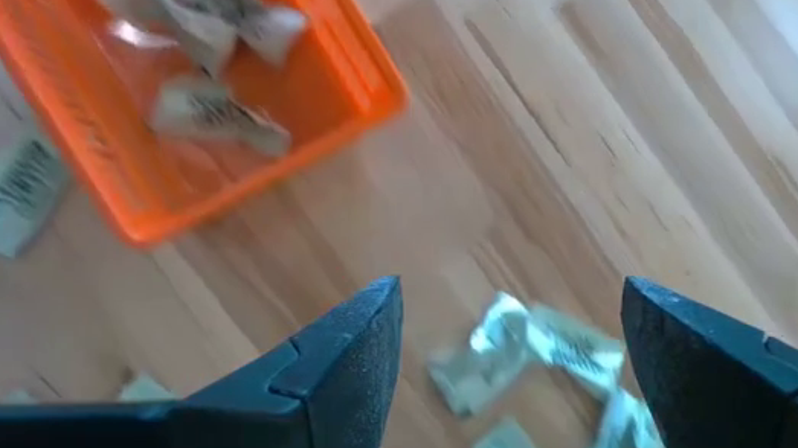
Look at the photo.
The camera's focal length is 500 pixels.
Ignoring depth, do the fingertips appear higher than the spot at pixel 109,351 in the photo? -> Yes.
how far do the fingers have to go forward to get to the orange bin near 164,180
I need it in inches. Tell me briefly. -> 4.4 inches or so.
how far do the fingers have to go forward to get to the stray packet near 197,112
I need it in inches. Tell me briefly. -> 5.0 inches or so.
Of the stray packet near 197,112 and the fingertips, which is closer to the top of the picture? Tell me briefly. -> The stray packet near 197,112 is nearer the top of the picture than the fingertips.
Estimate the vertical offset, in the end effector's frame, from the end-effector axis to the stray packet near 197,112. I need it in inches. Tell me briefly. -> A correction of 0.8 inches up.
